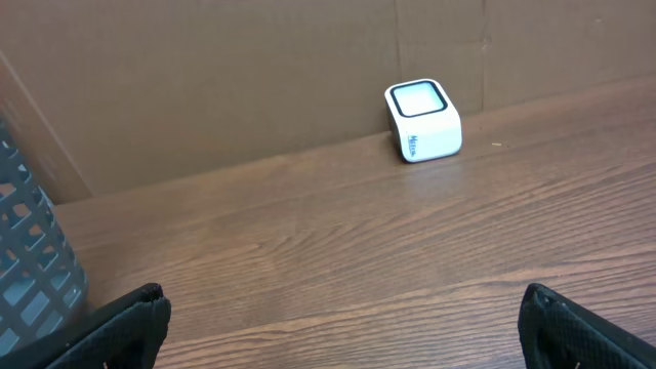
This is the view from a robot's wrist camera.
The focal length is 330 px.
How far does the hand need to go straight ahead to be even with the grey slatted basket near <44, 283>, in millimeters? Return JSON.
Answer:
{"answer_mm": 144}
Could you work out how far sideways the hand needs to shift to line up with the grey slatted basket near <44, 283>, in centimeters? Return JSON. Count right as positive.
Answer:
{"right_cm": -24.3}
